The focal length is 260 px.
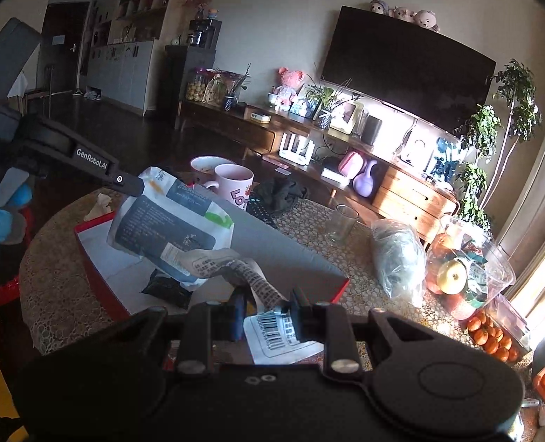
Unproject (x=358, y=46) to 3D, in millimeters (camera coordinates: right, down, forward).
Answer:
(618, -1270, 1506)

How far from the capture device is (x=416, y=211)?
146.6 cm

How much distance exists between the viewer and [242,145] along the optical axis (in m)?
2.303

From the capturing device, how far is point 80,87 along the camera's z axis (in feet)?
11.499

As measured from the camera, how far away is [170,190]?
248 mm

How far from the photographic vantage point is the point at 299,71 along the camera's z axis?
1.862 metres

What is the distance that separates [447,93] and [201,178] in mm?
1669

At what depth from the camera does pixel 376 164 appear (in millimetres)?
1603

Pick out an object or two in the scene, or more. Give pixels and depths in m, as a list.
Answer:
- printed wrapper (252,272): 0.139 m
- box (99,278): 0.215 m

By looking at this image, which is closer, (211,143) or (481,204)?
(481,204)

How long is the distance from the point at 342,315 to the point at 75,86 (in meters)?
5.717

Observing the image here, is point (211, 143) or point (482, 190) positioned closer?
point (482, 190)

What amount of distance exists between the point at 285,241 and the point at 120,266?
0.249 m

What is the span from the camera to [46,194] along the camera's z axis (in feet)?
4.155

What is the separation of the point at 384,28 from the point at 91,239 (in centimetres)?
202.2

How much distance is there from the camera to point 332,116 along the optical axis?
184.1 cm

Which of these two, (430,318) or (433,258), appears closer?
(430,318)

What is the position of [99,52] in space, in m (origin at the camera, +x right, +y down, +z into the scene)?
(-2.822, -2.838, 2.918)
